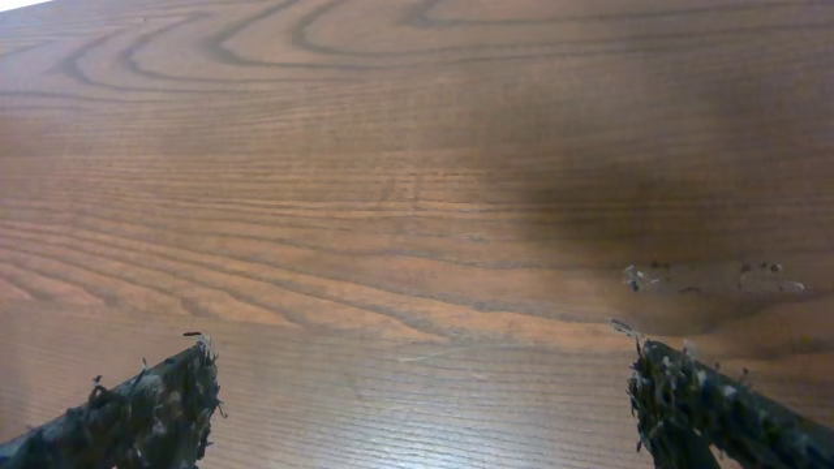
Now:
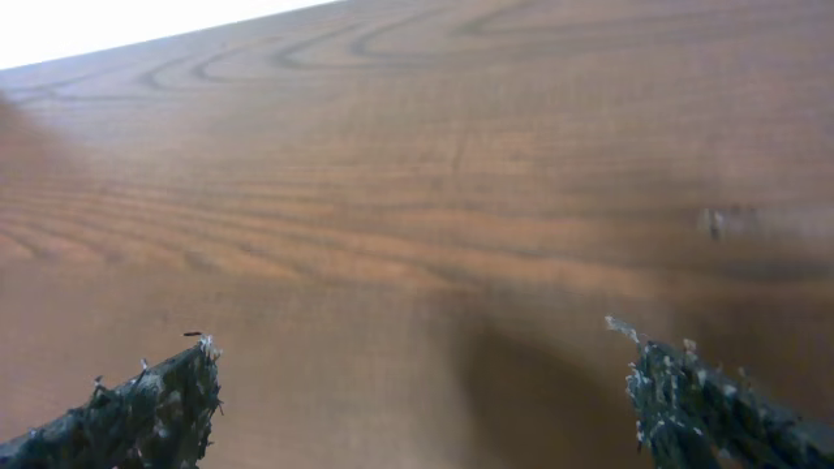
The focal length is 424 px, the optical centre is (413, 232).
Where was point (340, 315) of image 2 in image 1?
[333, 364]
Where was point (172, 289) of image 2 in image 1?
[179, 337]
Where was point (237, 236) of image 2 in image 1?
[225, 281]
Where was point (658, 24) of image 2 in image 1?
[609, 25]
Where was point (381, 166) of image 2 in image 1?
[345, 204]
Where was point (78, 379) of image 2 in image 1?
hidden
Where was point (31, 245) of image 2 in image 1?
[25, 286]
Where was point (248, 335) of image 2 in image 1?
[258, 382]
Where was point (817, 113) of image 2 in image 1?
[736, 159]
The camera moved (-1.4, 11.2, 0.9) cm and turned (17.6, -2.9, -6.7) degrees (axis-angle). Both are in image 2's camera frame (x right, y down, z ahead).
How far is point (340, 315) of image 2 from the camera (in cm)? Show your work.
Match in image 1: (333, 364)
Lens distortion: small
With the camera's turn undone = (333, 364) rotated by (-17.6, 2.9, 6.7) degrees = (319, 514)
Disparity in y = 514 - 315 = 199 px
Pixels from centre = 514 - 232 = 282 px
Depth = (focal length * move down - pixels from centre * move ahead) / disparity = (424 * 11.2 - 282 * 0.9) / 199 = (4748.8 - 253.8) / 199 = 4495 / 199 = 22.6 cm
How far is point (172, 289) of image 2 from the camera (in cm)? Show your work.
Match in image 1: (179, 337)
Lens distortion: small
With the camera's turn undone = (179, 337) rotated by (-17.6, 2.9, 6.7) degrees = (160, 454)
Disparity in y = 454 - 289 = 165 px
Pixels from centre = 454 - 232 = 222 px
Depth = (focal length * move down - pixels from centre * move ahead) / disparity = (424 * 11.2 - 222 * 0.9) / 165 = (4748.8 - 199.8) / 165 = 4549 / 165 = 27.6 cm
